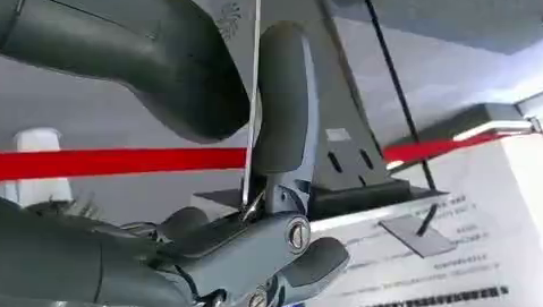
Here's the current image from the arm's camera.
For this image, determine the depth of the point at (451,219). Reply in plain English.
Answer: Looks like 488 cm.
Using depth, how far is the point at (505,184) from the point at (279,11)? Reply in plain English.
Answer: Approximately 407 cm.
How far does the point at (505,184) lie from the point of view of this shot? Reply in plain English.
Answer: Maybe 456 cm.
Which of the point at (142,134) and the point at (279,11) is at the front, depth-wise? Reply in plain English.
Answer: The point at (279,11).
If I drew a straight line from the point at (451,219) to the point at (234,11), how long would it be? Reply in plain English.
Answer: It's about 428 cm.
